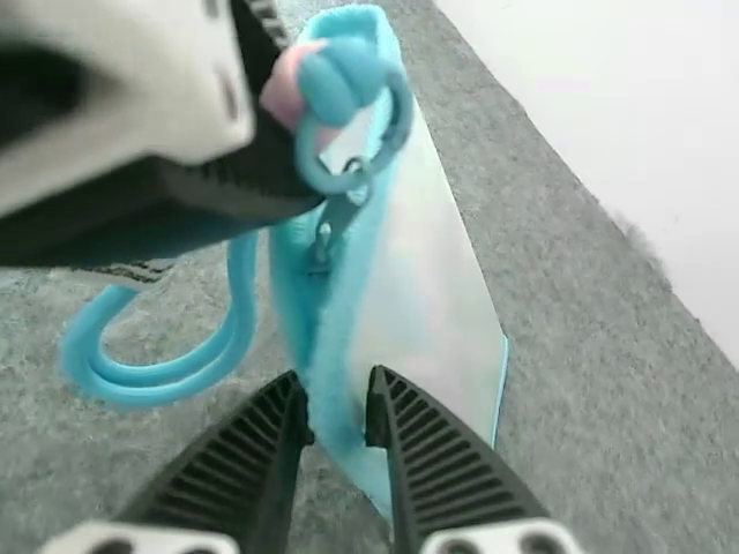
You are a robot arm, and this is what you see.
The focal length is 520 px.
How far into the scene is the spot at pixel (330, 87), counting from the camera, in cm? 8.5 cm.
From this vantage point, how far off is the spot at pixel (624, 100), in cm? 39.4 cm.
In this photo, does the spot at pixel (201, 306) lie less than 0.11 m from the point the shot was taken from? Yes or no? No.
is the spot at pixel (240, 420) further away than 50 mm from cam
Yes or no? Yes.
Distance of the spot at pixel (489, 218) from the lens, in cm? 37.2 cm.
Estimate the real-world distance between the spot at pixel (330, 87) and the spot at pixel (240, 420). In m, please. 0.064 m.
